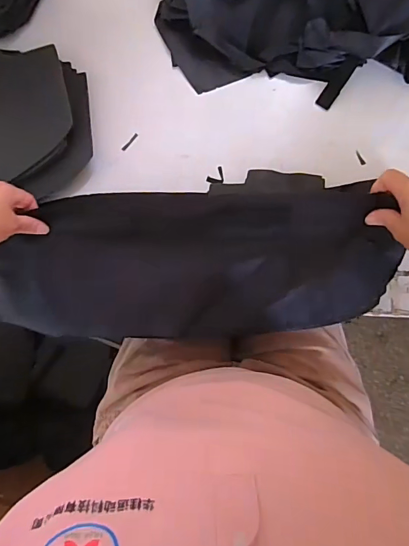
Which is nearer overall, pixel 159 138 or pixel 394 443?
pixel 159 138

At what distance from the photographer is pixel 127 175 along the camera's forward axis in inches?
22.18

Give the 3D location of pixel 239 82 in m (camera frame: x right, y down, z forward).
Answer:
(0.049, -0.268, 0.561)

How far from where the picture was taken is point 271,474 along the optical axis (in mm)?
289

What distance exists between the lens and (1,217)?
444mm

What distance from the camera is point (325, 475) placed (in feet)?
0.955

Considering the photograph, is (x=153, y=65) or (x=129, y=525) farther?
(x=153, y=65)

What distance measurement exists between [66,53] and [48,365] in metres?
0.839

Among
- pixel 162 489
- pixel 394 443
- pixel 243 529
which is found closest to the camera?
pixel 243 529

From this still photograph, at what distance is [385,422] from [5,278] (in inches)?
45.18

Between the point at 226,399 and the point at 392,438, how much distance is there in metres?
1.058

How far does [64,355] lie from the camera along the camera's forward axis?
114.8 cm

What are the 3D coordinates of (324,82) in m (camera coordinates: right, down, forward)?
(0.163, -0.259, 0.545)

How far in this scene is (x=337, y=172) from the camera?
536 mm

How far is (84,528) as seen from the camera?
0.255 metres

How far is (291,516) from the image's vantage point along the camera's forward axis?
0.260 m

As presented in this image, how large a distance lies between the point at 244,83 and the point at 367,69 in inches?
6.44

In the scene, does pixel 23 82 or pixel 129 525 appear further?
pixel 23 82

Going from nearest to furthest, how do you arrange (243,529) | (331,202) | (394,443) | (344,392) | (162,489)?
(243,529) < (162,489) < (331,202) < (344,392) < (394,443)

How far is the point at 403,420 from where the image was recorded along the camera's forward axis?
47.85 inches

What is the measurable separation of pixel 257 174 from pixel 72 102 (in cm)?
27.2

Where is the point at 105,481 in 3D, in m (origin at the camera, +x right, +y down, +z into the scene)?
(-0.070, 0.146, 0.290)

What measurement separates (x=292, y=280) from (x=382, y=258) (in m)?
0.116
